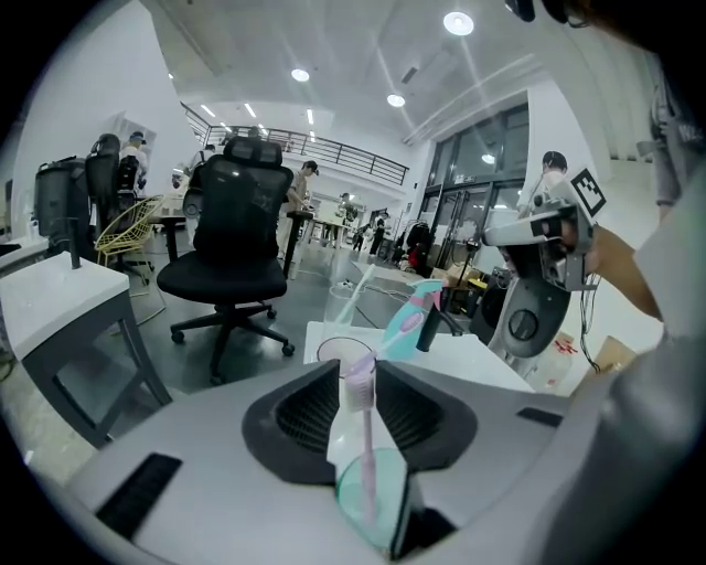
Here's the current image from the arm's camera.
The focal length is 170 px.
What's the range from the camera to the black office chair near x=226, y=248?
about 2.5 feet
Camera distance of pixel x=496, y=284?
about 5.1 feet
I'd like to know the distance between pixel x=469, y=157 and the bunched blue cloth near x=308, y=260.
no bunched blue cloth visible
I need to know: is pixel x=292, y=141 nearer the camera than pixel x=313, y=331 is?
no
